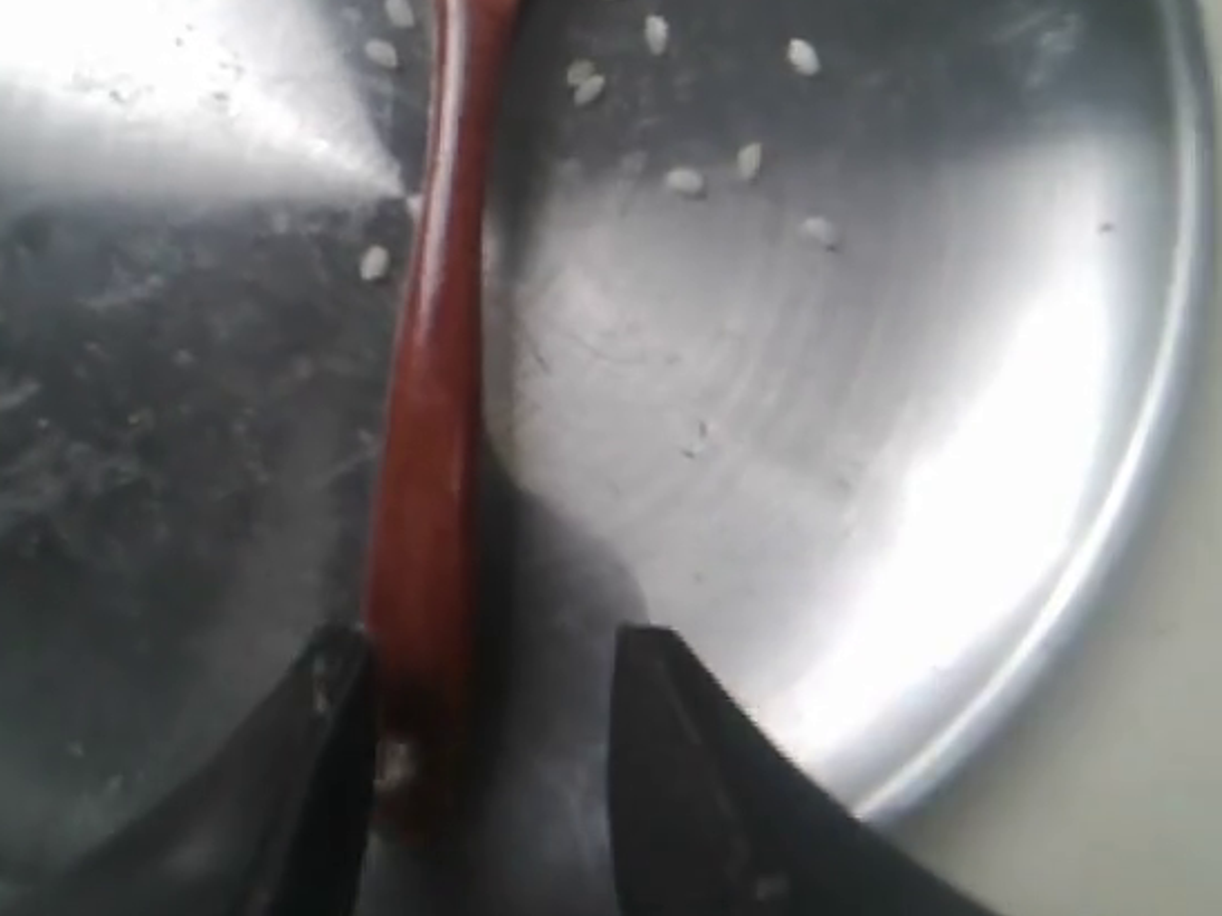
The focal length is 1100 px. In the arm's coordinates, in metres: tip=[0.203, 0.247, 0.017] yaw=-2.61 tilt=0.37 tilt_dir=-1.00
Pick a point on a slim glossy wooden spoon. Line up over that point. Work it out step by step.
Slim glossy wooden spoon: pixel (421, 604)
Spot straight below the gripper: (497, 658)
Offset right in the picture: about -0.009 m
Offset up in the picture: about 0.008 m
Picture right, in the arm's axes = (cos(yaw), sin(yaw)) = (cos(-2.61), sin(-2.61)) = (-0.862, -0.507)
Picture up, in the arm's axes = (-sin(yaw), cos(yaw)) = (0.507, -0.862)
Move = offset right * picture right + offset up * picture up = -0.009 * (-0.862, -0.507) + 0.008 * (0.507, -0.862) = (0.012, -0.002) m
Target = tip + move = (0.203, 0.247) + (0.012, -0.002) = (0.215, 0.245) m
Distance to move = sqrt(0.012^2 + (-0.002)^2) = 0.012 m
Lined up to begin with (within 0.02 m)? 0.012 < 0.02, so yes
